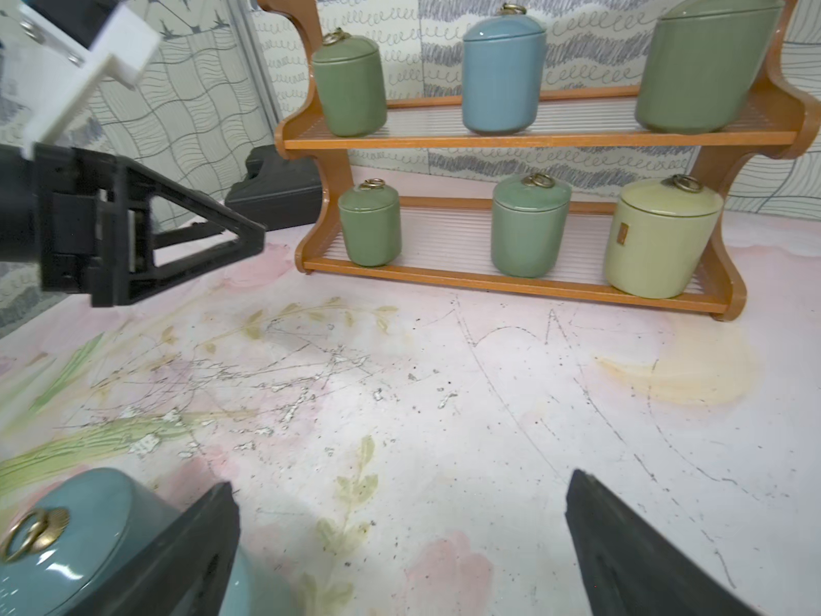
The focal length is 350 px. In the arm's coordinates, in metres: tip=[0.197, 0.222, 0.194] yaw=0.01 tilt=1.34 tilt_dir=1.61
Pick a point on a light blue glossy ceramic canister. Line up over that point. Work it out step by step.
Light blue glossy ceramic canister: at (505, 41)
Where the gripper would land: below the image
Error right in the image ~ 0.094 m
Error up in the image ~ 0.313 m
Image right, in the arm's axes = (cos(yaw), sin(yaw)) = (cos(0.01), sin(0.01)) = (1.000, 0.010)
Image up, in the arm's axes = (-sin(yaw), cos(yaw)) = (-0.010, 1.000)
Move = error right * image right + error up * image up = 0.094 * (1.000, 0.010) + 0.313 * (-0.010, 1.000) = (0.091, 0.314) m
Goal = tip + move = (0.197, 0.222) + (0.091, 0.314) = (0.288, 0.536) m
Length of the move = sqrt(0.091**2 + 0.314**2) = 0.327 m
Already lined up (within 0.02 m)? 0.327 >= 0.02, so no
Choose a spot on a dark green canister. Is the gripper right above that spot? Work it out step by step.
Dark green canister: at (710, 39)
Where the gripper would land: below the image
Error right in the image ~ 0.229 m
Error up in the image ~ 0.261 m
Image right, in the arm's axes = (cos(yaw), sin(yaw)) = (cos(0.01), sin(0.01)) = (1.000, 0.010)
Image up, in the arm's axes = (-sin(yaw), cos(yaw)) = (-0.010, 1.000)
Move = error right * image right + error up * image up = 0.229 * (1.000, 0.010) + 0.261 * (-0.010, 1.000) = (0.226, 0.263) m
Goal = tip + move = (0.197, 0.222) + (0.226, 0.263) = (0.423, 0.485) m
Length of the move = sqrt(0.226**2 + 0.263**2) = 0.347 m
Lined up (within 0.02 m)? 0.347 >= 0.02, so no
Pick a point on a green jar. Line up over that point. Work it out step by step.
Green jar: at (529, 208)
Where the gripper would land: below the image
Error right in the image ~ 0.121 m
Error up in the image ~ 0.283 m
Image right, in the arm's axes = (cos(yaw), sin(yaw)) = (cos(0.01), sin(0.01)) = (1.000, 0.010)
Image up, in the arm's axes = (-sin(yaw), cos(yaw)) = (-0.010, 1.000)
Move = error right * image right + error up * image up = 0.121 * (1.000, 0.010) + 0.283 * (-0.010, 1.000) = (0.118, 0.284) m
Goal = tip + move = (0.197, 0.222) + (0.118, 0.284) = (0.315, 0.506) m
Length of the move = sqrt(0.118**2 + 0.284**2) = 0.308 m
Already lined up (within 0.02 m)? 0.308 >= 0.02, so no
